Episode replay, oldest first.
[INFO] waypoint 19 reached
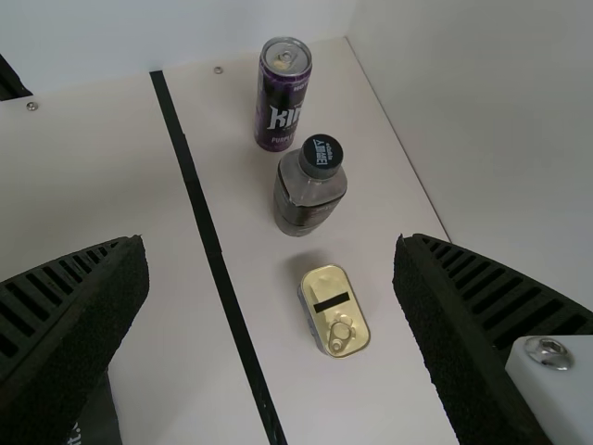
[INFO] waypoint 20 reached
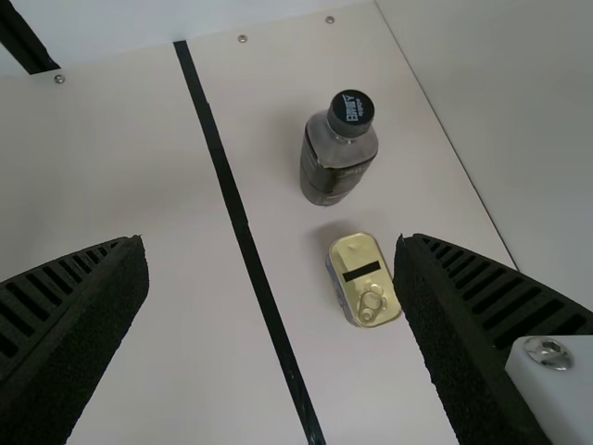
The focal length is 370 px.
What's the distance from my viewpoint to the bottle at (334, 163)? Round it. 35 cm
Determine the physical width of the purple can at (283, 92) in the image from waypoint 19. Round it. 5 cm
